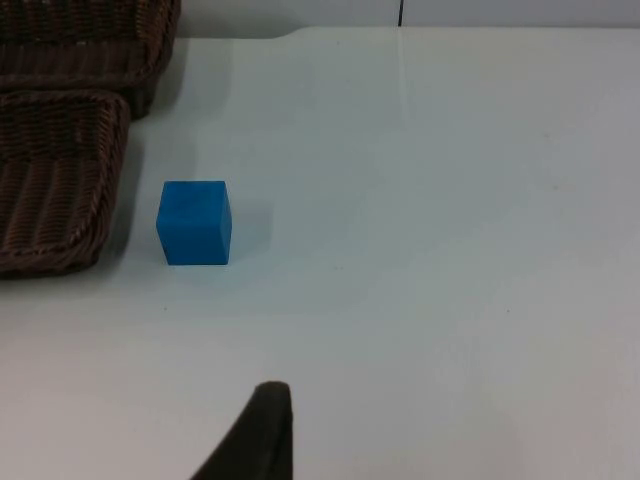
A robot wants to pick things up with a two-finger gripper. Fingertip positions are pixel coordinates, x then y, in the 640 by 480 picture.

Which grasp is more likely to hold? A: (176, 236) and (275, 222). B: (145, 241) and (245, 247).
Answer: B

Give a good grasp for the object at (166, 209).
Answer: [[144, 229], [252, 228]]

